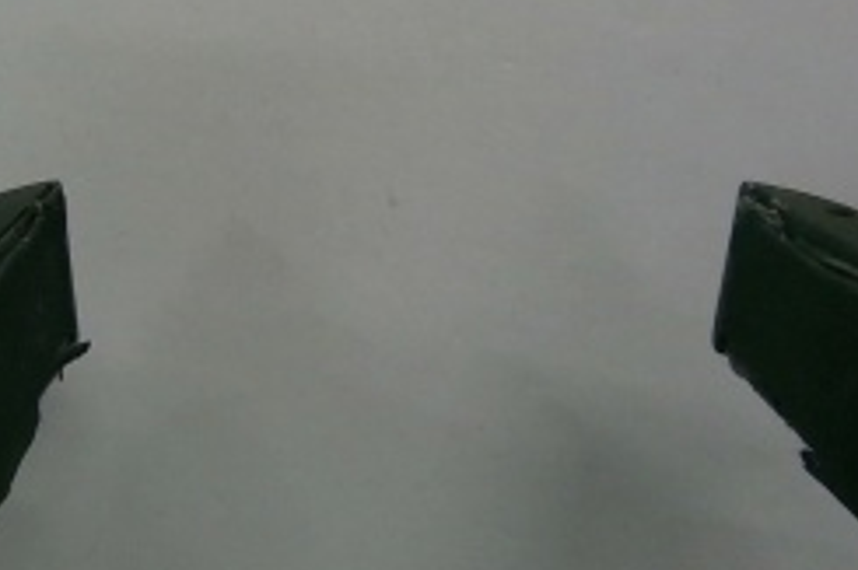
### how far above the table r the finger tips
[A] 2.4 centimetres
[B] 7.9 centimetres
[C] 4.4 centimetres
A

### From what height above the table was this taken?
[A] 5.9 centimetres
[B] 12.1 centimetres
B

